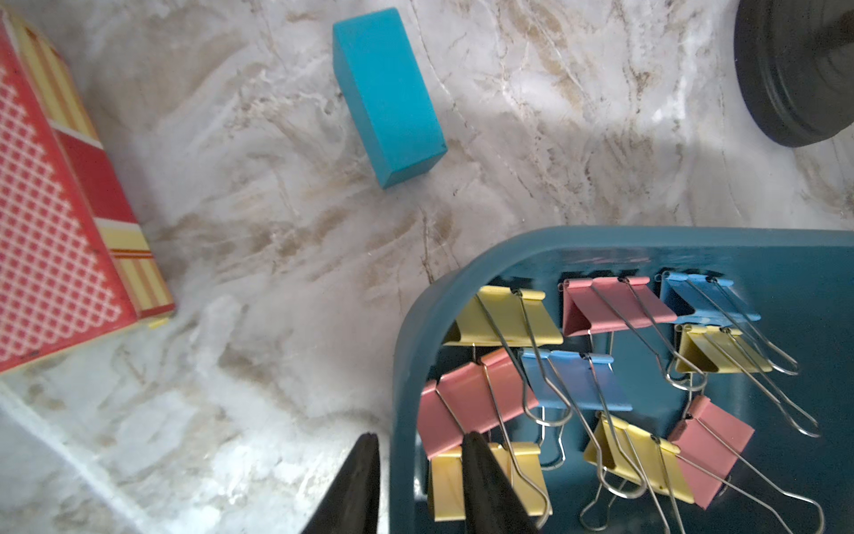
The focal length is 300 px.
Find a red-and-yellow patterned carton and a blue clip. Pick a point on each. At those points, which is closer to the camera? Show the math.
Red-and-yellow patterned carton: pixel (81, 281), depth ≈ 9.0 cm
Blue clip: pixel (683, 299), depth ≈ 15.9 cm
Depths: 9.0 < 15.9
Closer to the camera: red-and-yellow patterned carton
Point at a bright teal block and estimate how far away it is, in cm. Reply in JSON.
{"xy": [375, 65], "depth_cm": 10.5}
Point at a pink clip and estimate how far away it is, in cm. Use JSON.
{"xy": [588, 314], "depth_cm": 14.1}
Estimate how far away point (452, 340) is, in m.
0.121
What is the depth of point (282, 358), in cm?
12.4
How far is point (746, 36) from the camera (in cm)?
17.9
